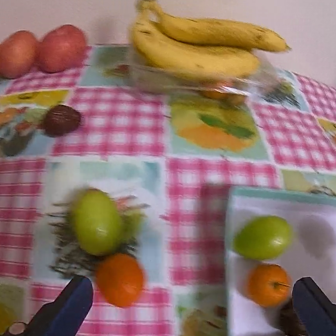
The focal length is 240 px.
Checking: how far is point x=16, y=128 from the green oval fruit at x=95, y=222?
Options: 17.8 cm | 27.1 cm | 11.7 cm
17.8 cm
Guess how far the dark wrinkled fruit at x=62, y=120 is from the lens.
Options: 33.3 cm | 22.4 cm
22.4 cm
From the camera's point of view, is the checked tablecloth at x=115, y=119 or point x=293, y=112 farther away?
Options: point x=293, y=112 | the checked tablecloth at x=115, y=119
point x=293, y=112
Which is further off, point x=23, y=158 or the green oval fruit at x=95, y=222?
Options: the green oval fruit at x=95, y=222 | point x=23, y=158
point x=23, y=158
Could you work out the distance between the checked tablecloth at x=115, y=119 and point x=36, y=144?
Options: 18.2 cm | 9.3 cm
9.3 cm
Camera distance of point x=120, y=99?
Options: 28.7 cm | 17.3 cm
28.7 cm
